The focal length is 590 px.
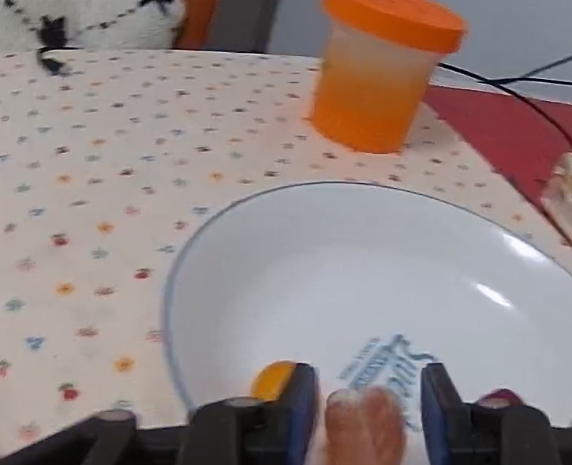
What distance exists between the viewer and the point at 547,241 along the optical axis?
36.3cm

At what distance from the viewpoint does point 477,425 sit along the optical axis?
0.342 feet

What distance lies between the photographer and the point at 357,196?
0.292m

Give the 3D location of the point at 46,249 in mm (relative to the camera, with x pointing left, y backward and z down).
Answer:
(114, -263, 7)

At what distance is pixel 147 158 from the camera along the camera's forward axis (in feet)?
1.140

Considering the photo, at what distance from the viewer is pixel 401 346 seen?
0.256m

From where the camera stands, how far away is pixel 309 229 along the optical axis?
0.912 feet

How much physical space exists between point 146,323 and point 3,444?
0.083 metres

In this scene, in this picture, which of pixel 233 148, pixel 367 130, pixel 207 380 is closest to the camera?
pixel 207 380

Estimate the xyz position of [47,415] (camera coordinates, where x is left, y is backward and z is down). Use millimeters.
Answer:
(89, -195, 65)

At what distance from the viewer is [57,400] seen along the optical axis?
20.1 cm

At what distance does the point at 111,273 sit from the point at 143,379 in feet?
0.204

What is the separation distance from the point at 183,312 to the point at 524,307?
0.556ft

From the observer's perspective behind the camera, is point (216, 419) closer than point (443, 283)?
Yes

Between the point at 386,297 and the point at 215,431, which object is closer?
the point at 215,431

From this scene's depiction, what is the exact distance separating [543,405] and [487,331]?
0.156ft

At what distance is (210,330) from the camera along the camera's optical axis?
8.49 inches

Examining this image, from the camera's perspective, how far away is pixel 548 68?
3.046ft

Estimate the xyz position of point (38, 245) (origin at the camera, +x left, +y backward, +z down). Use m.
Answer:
(0.119, -0.264, 0.006)

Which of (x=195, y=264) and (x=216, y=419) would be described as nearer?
(x=216, y=419)

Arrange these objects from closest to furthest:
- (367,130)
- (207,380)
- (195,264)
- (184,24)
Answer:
1. (207,380)
2. (195,264)
3. (367,130)
4. (184,24)

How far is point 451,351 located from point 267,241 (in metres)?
0.098

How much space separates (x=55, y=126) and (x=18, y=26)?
45.1 cm
